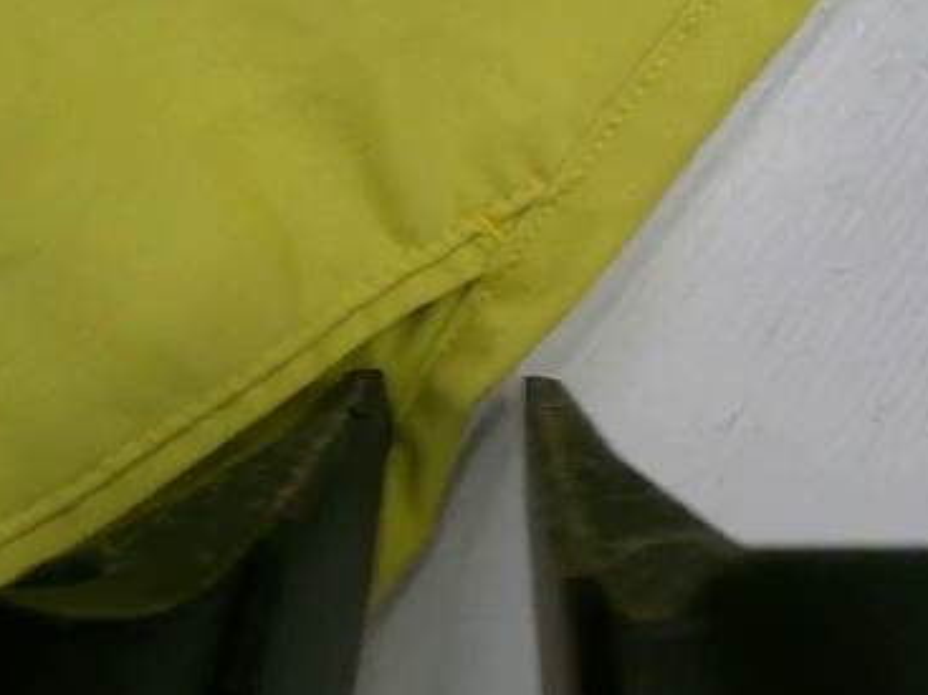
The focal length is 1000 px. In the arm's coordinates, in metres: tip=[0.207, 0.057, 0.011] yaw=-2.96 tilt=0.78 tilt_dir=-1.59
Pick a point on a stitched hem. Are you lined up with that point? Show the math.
Stitched hem: pixel (269, 355)
Going straight down, the gripper lands at: (443, 397)
Offset right in the image ≈ -0.026 m
Offset up in the image ≈ 0.008 m
Image right, in the arm's axes = (cos(yaw), sin(yaw)) = (cos(-2.96), sin(-2.96)) = (-0.984, -0.181)
Image up, in the arm's axes = (-sin(yaw), cos(yaw)) = (0.181, -0.984)
Move = offset right · image right + offset up · image up = -0.026 · (-0.984, -0.181) + 0.008 · (0.181, -0.984) = (0.027, -0.003) m
Target = tip + move = (0.207, 0.057) + (0.027, -0.003) = (0.234, 0.054) m
Length of the move = √(0.027² + (-0.003)²) = 0.027 m
Lined up (within 0.02 m)? 0.027 ≥ 0.02, so no
